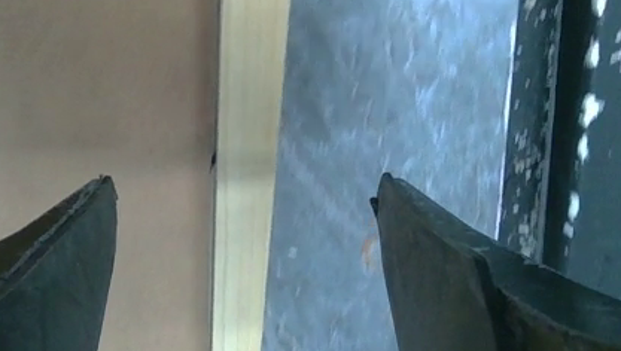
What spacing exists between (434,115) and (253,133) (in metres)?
0.049

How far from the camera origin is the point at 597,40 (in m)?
0.168

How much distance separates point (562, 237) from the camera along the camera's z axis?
20.6 cm

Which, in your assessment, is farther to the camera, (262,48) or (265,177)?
(265,177)

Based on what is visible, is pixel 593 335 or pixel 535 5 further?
pixel 535 5

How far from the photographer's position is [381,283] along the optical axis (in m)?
0.213

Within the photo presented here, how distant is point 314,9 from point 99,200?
70 mm

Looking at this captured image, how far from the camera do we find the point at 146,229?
19.2 centimetres

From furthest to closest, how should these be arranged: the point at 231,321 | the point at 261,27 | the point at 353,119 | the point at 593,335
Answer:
1. the point at 231,321
2. the point at 353,119
3. the point at 261,27
4. the point at 593,335

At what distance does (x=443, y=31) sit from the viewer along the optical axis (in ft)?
0.539

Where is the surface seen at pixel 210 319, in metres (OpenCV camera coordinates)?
(-0.033, 0.046, 0.213)

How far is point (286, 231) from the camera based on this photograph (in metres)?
0.198

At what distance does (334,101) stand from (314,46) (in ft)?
0.056

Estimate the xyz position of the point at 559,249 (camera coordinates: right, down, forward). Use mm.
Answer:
(76, 22, 209)

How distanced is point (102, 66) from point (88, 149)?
0.026m

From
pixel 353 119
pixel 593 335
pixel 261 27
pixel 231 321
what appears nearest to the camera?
pixel 593 335

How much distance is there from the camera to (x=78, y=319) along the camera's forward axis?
0.115m

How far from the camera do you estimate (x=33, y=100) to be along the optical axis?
16.4 cm

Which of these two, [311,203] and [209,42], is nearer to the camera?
[209,42]

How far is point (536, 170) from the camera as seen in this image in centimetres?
19.4

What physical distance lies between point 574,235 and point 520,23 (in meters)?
0.074

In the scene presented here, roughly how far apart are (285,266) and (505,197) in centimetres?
7.0

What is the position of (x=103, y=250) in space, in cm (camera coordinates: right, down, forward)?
(-4.3, 1.6, 13.3)
